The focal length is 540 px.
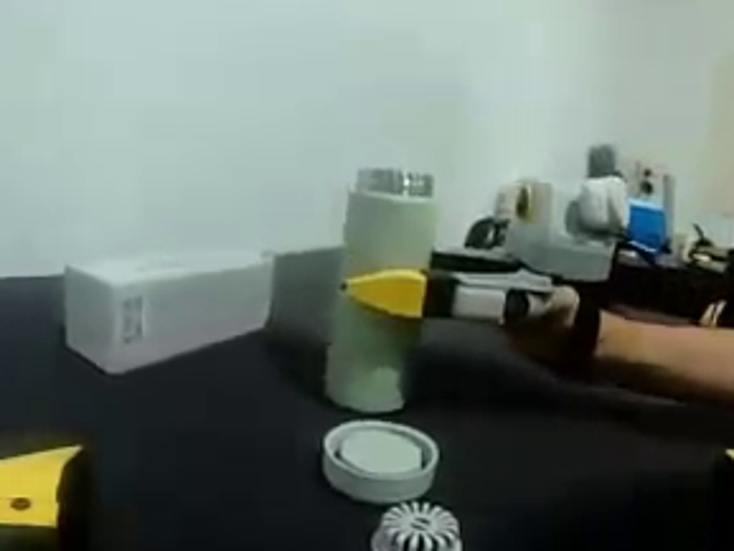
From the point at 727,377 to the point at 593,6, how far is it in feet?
6.45

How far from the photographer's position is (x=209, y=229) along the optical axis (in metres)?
0.75

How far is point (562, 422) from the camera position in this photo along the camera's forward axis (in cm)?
37.1

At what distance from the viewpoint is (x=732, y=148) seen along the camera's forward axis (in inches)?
74.46

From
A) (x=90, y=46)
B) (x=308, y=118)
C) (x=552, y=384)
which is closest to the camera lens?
(x=552, y=384)

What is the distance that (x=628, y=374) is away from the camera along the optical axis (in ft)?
1.17

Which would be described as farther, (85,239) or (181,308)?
(85,239)

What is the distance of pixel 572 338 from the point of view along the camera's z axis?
362 millimetres

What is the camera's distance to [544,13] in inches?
58.11

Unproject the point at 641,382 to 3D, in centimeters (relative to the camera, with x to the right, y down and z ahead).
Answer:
(19.9, 8.2, 35.6)

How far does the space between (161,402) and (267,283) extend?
0.613ft

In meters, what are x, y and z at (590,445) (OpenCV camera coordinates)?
(0.151, 0.120, 0.336)

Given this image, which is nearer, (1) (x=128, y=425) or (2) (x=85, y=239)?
(1) (x=128, y=425)

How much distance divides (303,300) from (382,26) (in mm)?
587

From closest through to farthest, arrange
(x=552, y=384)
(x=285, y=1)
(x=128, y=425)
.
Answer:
(x=128, y=425) → (x=552, y=384) → (x=285, y=1)

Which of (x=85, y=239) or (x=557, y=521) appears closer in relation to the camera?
(x=557, y=521)

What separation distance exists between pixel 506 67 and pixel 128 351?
50.20 inches

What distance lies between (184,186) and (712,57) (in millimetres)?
2261

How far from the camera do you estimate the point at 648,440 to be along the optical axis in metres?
0.34

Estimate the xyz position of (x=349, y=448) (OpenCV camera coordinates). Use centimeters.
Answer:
(-1.0, 9.5, 28.7)

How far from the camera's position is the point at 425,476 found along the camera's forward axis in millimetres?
266

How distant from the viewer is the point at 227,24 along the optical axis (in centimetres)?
67.7

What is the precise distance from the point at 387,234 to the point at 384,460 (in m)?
0.14
